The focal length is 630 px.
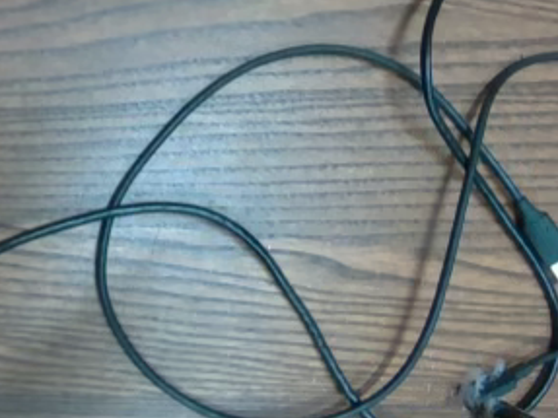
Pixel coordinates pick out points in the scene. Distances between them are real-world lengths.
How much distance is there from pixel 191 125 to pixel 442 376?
17.0cm

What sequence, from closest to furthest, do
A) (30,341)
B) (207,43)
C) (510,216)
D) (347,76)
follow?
(30,341) → (207,43) → (347,76) → (510,216)

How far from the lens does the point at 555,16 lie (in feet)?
1.147

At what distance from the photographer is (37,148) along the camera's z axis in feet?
0.841

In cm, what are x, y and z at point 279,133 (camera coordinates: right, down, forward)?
(-0.1, -3.5, 29.5)

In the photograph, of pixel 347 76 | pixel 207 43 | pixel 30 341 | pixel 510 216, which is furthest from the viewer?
pixel 510 216

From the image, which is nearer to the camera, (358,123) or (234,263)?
(234,263)

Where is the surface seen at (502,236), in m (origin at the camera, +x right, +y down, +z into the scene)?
(0.108, 0.013, 0.335)

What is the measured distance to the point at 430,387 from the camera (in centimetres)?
31.9

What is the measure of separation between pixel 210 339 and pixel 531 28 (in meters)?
0.226

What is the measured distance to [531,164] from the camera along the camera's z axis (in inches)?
13.47

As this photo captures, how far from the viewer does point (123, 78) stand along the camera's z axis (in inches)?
10.63

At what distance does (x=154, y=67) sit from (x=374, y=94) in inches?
4.18

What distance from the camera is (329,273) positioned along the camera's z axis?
0.990 feet

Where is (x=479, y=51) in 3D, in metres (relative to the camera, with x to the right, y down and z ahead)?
(0.097, -0.078, 0.333)

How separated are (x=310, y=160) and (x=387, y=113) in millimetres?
46

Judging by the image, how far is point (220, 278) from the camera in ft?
0.929

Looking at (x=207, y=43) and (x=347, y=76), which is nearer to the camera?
(x=207, y=43)

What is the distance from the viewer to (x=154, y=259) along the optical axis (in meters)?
0.273

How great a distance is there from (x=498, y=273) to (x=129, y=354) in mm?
186

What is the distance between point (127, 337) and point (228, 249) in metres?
0.059

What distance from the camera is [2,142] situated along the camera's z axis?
9.89 inches

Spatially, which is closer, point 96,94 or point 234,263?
point 96,94
